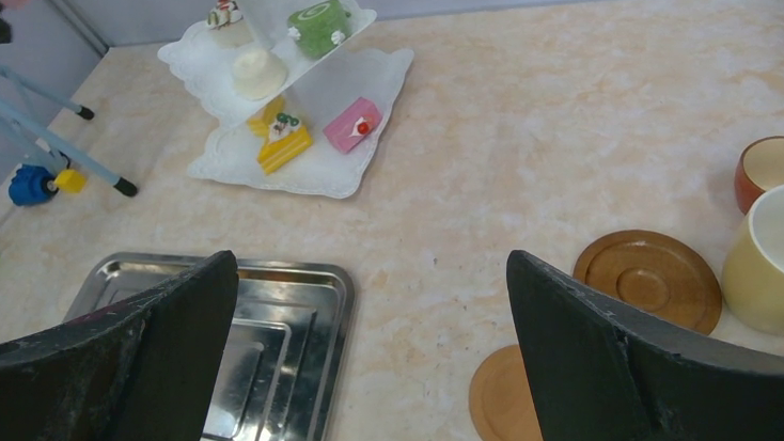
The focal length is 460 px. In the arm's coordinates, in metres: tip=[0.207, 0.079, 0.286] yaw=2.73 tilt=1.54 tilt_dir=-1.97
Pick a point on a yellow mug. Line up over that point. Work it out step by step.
Yellow mug: at (778, 281)
Where the gripper would land: (471, 435)
Offset right in the image ≈ 0.213 m
Offset up in the image ≈ 0.062 m
Image right, in the arm's axes = (cos(yaw), sin(yaw)) = (cos(2.73), sin(2.73)) = (-0.916, 0.400)
Image up, in the arm's axes = (-sin(yaw), cos(yaw)) = (-0.400, -0.916)
Move = offset right × image right + offset up × image up = 0.213 × (-0.916, 0.400) + 0.062 × (-0.400, -0.916) = (-0.220, 0.028) m
Target = tip + move = (0.207, 0.079) + (-0.220, 0.028) = (-0.013, 0.107) m
Length of the move = √((-0.220)² + 0.028²) = 0.222 m
Lined up before the move (within 0.02 m)? 0.222 ≥ 0.02, so no
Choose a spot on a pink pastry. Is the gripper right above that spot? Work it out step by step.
Pink pastry: at (356, 123)
Where the gripper would land: (471, 435)
Offset right in the image ≈ -0.091 m
Offset up in the image ≈ 0.330 m
Image right, in the arm's axes = (cos(yaw), sin(yaw)) = (cos(2.73), sin(2.73)) = (-0.916, 0.400)
Image up, in the arm's axes = (-sin(yaw), cos(yaw)) = (-0.400, -0.916)
Move = offset right × image right + offset up × image up = -0.091 × (-0.916, 0.400) + 0.330 × (-0.400, -0.916) = (-0.049, -0.339) m
Target = tip + move = (0.207, 0.079) + (-0.049, -0.339) = (0.158, -0.260) m
Length of the move = √((-0.049)² + (-0.339)²) = 0.343 m
Lined up (within 0.02 m)? 0.343 ≥ 0.02, so no
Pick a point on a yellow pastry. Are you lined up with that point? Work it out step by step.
Yellow pastry: at (287, 140)
Where the gripper would land: (471, 435)
Offset right in the image ≈ -0.179 m
Offset up in the image ≈ 0.329 m
Image right, in the arm's axes = (cos(yaw), sin(yaw)) = (cos(2.73), sin(2.73)) = (-0.916, 0.400)
Image up, in the arm's axes = (-sin(yaw), cos(yaw)) = (-0.400, -0.916)
Move = offset right × image right + offset up × image up = -0.179 × (-0.916, 0.400) + 0.329 × (-0.400, -0.916) = (0.032, -0.373) m
Target = tip + move = (0.207, 0.079) + (0.032, -0.373) = (0.239, -0.294) m
Length of the move = √(0.032² + (-0.373)²) = 0.374 m
Lined up (within 0.02 m)? 0.374 ≥ 0.02, so no
